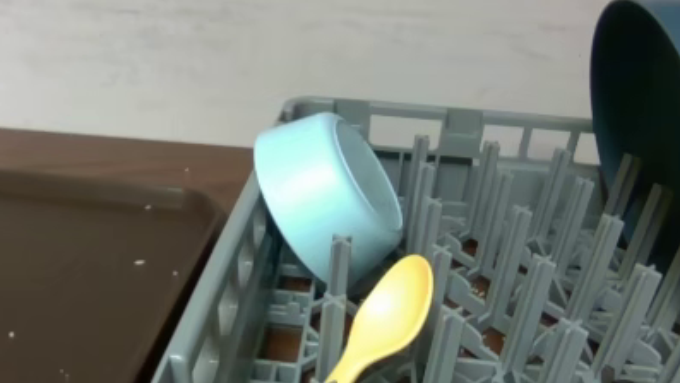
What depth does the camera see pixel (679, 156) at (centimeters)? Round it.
40 centimeters
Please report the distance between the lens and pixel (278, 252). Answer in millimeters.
380 millimeters
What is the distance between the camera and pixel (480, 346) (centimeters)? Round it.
33 centimeters
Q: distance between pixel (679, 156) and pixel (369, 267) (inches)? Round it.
9 inches
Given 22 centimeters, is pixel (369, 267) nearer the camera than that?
no
